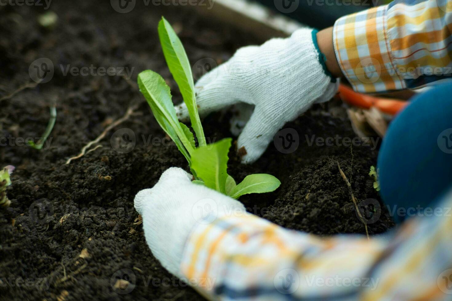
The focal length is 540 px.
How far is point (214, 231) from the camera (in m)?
0.418
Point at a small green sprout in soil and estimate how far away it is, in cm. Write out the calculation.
Pixel: (182, 135)
Edges: (158, 26), (238, 197)
Size in pixels = sqrt((238 - 158)^2 + (197 - 26)^2) = 189 px
Physical size: about 19.0 cm
Depth = focal length * physical size / size in pixels = 540 * 19.0 / 189 = 54.3 cm
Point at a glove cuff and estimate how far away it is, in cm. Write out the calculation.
Pixel: (322, 56)
Edges: (312, 30), (331, 82)
Size in pixels = sqrt((331 - 312)^2 + (82 - 30)^2) = 55 px
Physical size: about 5.8 cm
Depth = focal length * physical size / size in pixels = 540 * 5.8 / 55 = 56.9 cm
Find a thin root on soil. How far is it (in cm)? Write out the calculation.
Pixel: (104, 133)
Edges: (66, 163), (137, 105)
Size in pixels = sqrt((137 - 66)^2 + (163 - 105)^2) = 92 px
Physical size: about 11.2 cm
Depth = focal length * physical size / size in pixels = 540 * 11.2 / 92 = 65.7 cm
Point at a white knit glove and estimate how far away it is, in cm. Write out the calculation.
Pixel: (266, 88)
Edges: (180, 119), (319, 62)
Size in pixels = sqrt((319 - 180)^2 + (119 - 62)^2) = 150 px
Physical size: about 16.0 cm
Depth = focal length * physical size / size in pixels = 540 * 16.0 / 150 = 57.6 cm
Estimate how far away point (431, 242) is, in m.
0.341
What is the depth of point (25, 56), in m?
0.771
